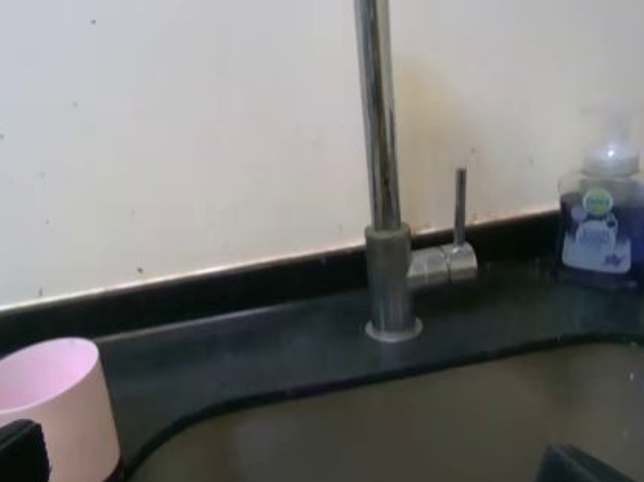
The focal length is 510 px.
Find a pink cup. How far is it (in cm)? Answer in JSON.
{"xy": [51, 399], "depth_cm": 29.4}
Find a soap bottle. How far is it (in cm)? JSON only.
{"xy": [609, 193], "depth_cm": 45.9}
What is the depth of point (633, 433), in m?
0.391
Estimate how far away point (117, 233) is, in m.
0.504
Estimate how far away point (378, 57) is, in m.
0.372
